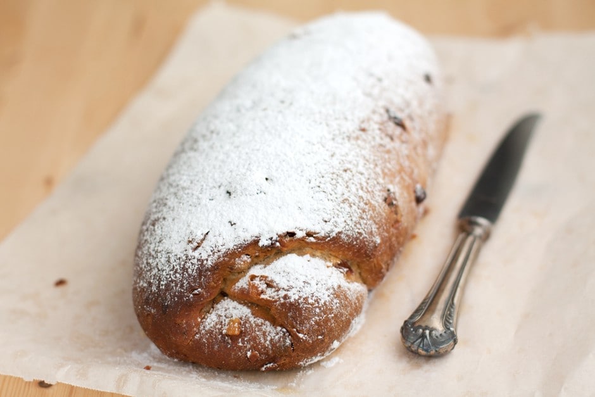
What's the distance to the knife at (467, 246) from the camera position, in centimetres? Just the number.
46.3
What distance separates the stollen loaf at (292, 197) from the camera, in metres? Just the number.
0.418
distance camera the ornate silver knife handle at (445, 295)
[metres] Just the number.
0.430
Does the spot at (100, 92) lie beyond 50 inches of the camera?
No.
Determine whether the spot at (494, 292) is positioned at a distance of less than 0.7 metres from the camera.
Yes.
